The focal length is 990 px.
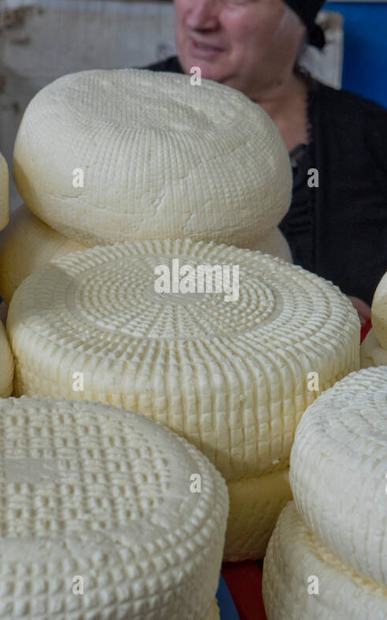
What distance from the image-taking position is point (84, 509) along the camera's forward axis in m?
0.67

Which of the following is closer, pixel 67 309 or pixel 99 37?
pixel 67 309

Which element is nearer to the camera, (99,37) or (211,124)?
(211,124)

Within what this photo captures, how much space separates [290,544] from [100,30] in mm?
1489

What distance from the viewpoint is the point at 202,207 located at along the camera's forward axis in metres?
1.08

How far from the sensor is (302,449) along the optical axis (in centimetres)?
76

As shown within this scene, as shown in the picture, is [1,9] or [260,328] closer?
[260,328]

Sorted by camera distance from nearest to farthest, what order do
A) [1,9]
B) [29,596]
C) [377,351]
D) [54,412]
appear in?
[29,596] → [54,412] → [377,351] → [1,9]

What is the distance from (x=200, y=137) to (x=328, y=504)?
20.5 inches

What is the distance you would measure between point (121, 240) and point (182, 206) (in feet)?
0.26

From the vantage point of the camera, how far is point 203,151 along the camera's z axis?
1081mm

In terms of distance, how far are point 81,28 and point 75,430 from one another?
143 centimetres

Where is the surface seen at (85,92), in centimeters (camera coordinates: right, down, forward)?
(-13, -26, 117)

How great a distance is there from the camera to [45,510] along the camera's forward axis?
2.18ft

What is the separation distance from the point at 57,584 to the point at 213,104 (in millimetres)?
729

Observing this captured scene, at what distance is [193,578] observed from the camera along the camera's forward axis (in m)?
0.66

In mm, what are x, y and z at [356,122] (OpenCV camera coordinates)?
(344, -397, 2088)

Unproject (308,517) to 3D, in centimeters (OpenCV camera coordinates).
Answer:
(9, 16, 75)

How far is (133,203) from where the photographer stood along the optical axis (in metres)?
1.06

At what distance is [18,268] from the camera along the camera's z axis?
116 cm

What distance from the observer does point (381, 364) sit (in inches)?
40.3

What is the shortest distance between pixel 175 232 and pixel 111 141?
122 millimetres

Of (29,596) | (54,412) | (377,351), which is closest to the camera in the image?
(29,596)
